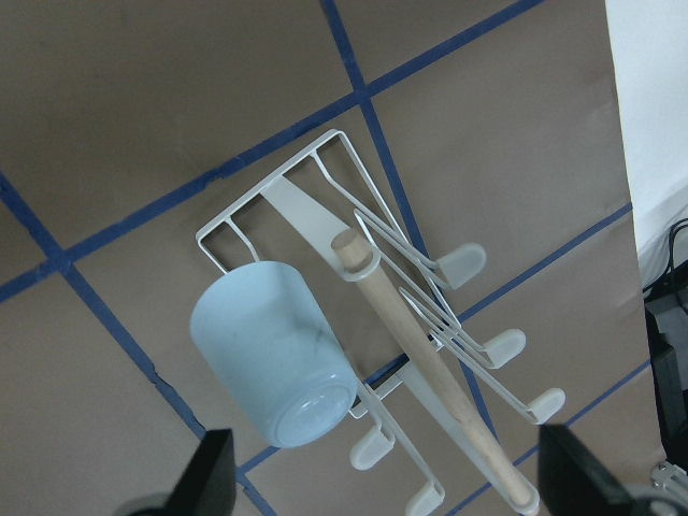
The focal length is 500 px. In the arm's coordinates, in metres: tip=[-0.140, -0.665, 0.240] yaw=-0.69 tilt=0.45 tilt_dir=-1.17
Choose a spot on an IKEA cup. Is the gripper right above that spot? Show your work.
IKEA cup: pixel (261, 332)
Going straight down, the gripper lands at: (300, 332)
Gap right in the image ≈ -0.017 m
Gap up in the image ≈ 0.002 m
Image right, in the arm's axes = (cos(yaw), sin(yaw)) = (cos(-0.69), sin(-0.69)) = (0.771, -0.637)
Image up, in the arm's axes = (-sin(yaw), cos(yaw)) = (0.637, 0.771)
Move = gap right × image right + gap up × image up = -0.017 × (0.771, -0.637) + 0.002 × (0.637, 0.771) = (-0.012, 0.012) m
Target = tip + move = (-0.140, -0.665) + (-0.012, 0.012) = (-0.152, -0.653) m
Length of the move = √((-0.012)² + 0.012²) = 0.017 m
Lined up (within 0.02 m)? 0.017 < 0.02, so yes
